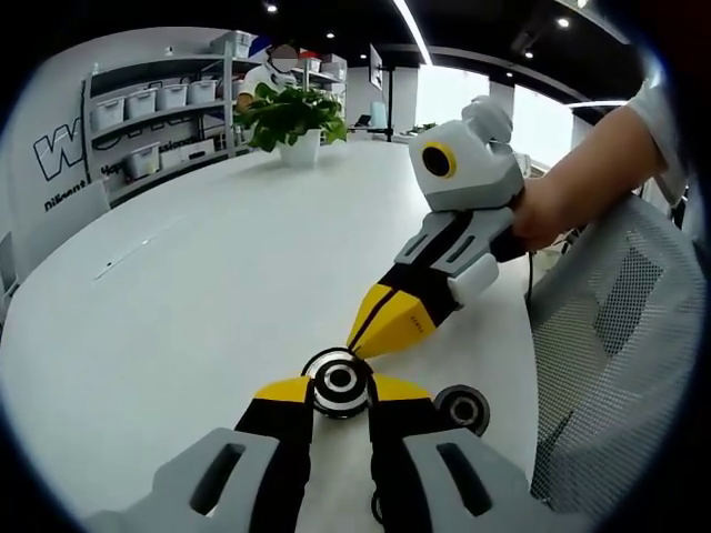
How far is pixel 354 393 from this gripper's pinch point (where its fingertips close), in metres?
0.018

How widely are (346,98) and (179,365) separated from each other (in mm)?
5731

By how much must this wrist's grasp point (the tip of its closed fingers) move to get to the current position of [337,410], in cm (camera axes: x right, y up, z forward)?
(-1.1, -2.2, 0.3)

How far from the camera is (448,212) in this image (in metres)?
0.176

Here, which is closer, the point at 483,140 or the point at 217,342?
the point at 483,140

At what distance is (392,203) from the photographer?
43.5 centimetres

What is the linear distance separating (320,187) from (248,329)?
40.7cm

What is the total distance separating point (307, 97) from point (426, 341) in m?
0.760

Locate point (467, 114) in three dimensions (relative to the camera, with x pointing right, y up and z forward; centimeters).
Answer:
(8.8, 11.8, 13.4)

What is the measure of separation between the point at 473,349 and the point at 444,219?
11.2 cm

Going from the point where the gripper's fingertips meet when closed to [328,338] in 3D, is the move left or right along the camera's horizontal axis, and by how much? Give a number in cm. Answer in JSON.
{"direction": "left", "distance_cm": 2.2}

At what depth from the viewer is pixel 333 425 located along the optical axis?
0.125m

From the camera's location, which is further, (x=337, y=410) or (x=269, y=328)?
(x=269, y=328)

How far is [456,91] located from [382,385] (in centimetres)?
582.3

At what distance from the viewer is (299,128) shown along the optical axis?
60.8 centimetres

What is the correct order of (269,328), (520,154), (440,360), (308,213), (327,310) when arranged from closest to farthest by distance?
1. (440,360)
2. (269,328)
3. (327,310)
4. (308,213)
5. (520,154)

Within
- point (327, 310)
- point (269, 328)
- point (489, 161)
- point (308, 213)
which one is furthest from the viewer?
point (308, 213)

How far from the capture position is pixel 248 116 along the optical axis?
22.15 inches

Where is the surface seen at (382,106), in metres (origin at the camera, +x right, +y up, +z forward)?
(0.281, 1.443, 1.696)

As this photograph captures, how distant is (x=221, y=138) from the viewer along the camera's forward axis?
212.4 cm

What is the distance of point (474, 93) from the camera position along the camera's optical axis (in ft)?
11.580

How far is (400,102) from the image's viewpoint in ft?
14.156

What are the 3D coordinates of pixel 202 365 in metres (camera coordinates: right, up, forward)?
(-0.117, -0.076, 0.149)

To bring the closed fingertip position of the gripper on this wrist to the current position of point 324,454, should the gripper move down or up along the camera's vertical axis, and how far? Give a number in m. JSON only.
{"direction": "down", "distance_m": 0.051}

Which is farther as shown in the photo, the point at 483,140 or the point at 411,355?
the point at 411,355

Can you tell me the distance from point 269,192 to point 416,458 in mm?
530

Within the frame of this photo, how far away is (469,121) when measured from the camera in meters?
0.124
